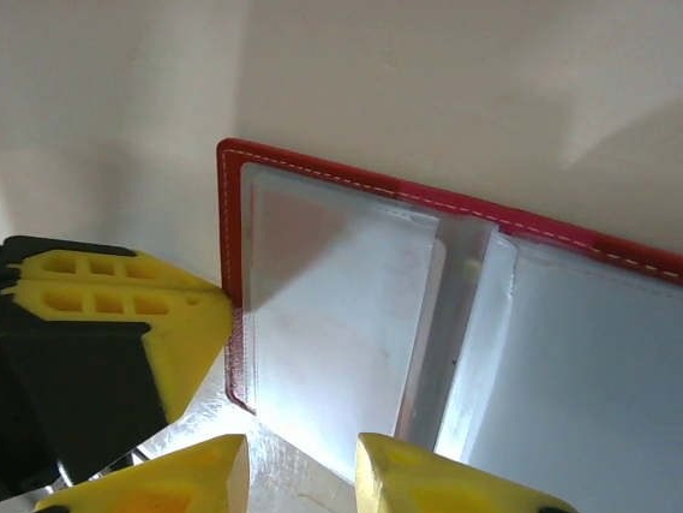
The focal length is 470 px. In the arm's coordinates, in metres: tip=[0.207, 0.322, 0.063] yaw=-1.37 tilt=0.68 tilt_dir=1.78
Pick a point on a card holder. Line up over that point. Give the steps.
Card holder: at (229, 240)
Spot straight below the gripper: (400, 364)
Error right in the image ≈ -0.064 m
Error up in the image ≈ 0.017 m
Image right, in the arm's axes = (cos(yaw), sin(yaw)) = (cos(-1.37), sin(-1.37)) = (0.199, -0.980)
Image up, in the arm's axes = (-sin(yaw), cos(yaw)) = (0.980, 0.199)
Move = error right · image right + error up · image up = -0.064 · (0.199, -0.980) + 0.017 · (0.980, 0.199) = (0.004, 0.066) m
Goal = tip + move = (0.207, 0.322) + (0.004, 0.066) = (0.211, 0.388) m
Distance to move = √(0.004² + 0.066²) = 0.066 m
Lined up before the move (within 0.02 m)? 0.066 ≥ 0.02, so no
